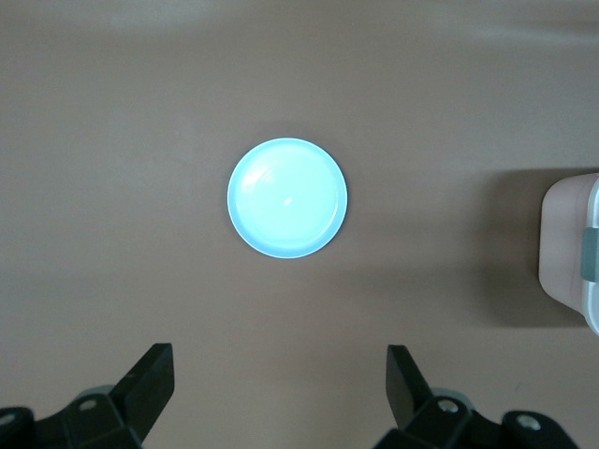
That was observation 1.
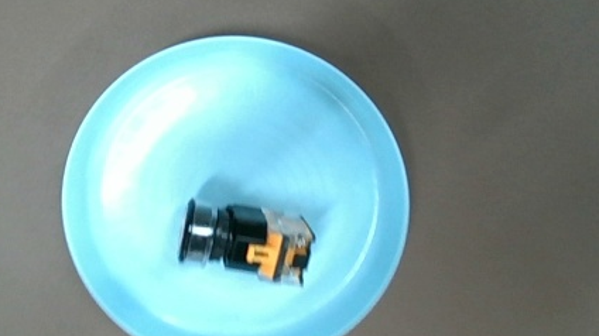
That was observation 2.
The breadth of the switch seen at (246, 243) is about 3.4 centimeters.
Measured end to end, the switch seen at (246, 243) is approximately 6.5 centimeters.
